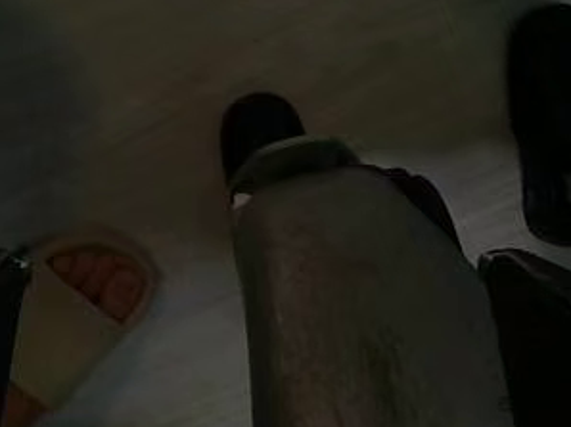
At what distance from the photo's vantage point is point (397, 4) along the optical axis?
607 mm

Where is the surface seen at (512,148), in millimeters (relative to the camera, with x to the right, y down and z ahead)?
(181, -53, 647)

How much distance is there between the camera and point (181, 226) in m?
0.63

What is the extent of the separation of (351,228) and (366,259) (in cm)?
1.6

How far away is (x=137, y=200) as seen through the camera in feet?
2.03

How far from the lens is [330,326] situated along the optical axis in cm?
16.4

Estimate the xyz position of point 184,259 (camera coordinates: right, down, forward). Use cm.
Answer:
(-8.3, 3.8, 63.4)

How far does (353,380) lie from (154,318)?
511 millimetres

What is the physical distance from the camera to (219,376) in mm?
660

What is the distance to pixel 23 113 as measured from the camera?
592mm

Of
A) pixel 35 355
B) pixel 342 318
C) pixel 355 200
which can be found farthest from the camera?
pixel 35 355

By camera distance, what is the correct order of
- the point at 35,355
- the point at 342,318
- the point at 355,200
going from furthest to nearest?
the point at 35,355 → the point at 355,200 → the point at 342,318

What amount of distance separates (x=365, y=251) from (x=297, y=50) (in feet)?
1.45

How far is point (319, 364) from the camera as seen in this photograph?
6.12 inches

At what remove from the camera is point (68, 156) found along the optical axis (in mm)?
604

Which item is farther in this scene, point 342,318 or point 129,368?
point 129,368

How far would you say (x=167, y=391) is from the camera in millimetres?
656

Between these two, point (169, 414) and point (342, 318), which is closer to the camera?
point (342, 318)

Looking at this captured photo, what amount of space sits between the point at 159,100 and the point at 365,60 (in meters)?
0.16

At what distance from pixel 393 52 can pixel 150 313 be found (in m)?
0.29

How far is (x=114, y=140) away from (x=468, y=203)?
0.29 metres

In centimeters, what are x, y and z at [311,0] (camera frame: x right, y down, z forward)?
(1.9, -16.4, 59.9)

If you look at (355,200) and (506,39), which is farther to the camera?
(506,39)
